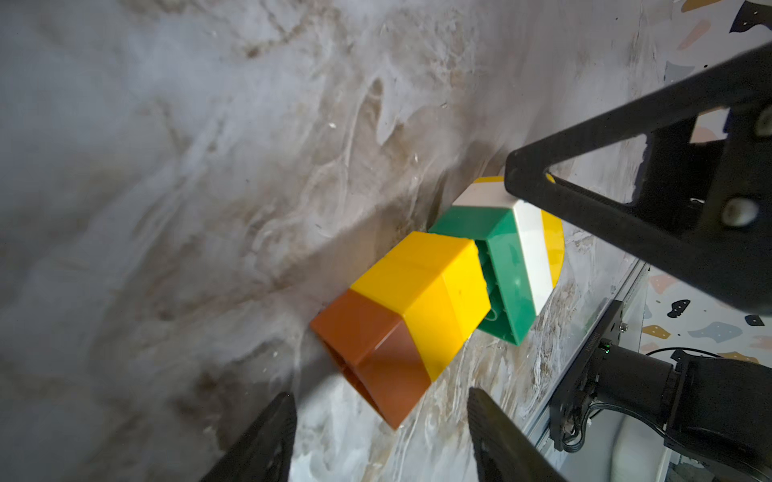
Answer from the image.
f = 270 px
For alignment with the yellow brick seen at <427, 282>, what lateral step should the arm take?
Just about 1.5 centimeters to the right.
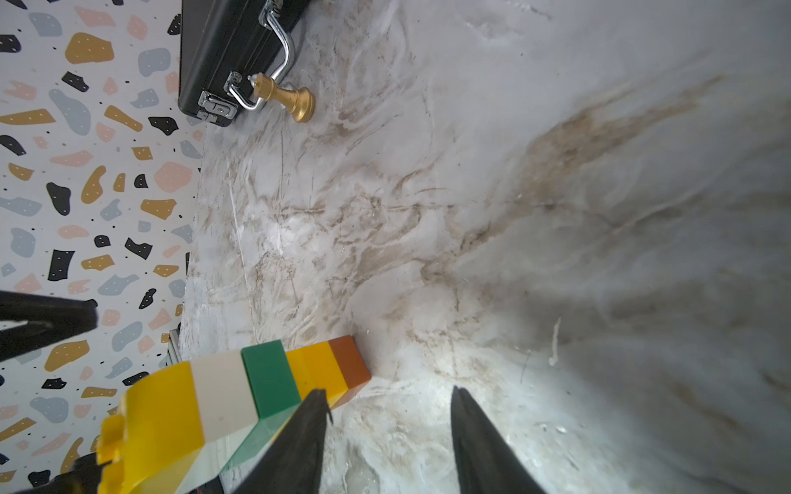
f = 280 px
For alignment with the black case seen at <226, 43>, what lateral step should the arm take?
Just about 17.4 centimeters to the left.
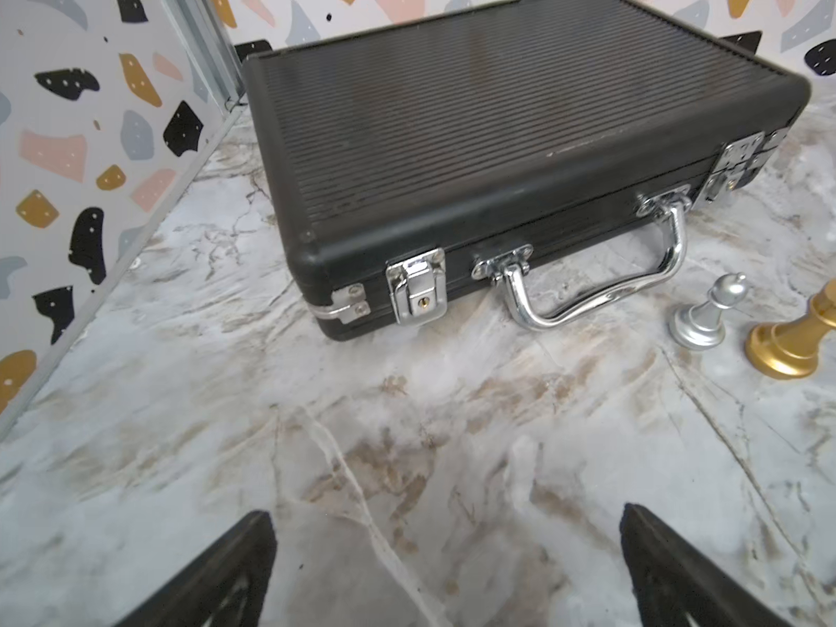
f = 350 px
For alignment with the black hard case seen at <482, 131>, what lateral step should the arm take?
Just about 1.9 centimeters to the right.
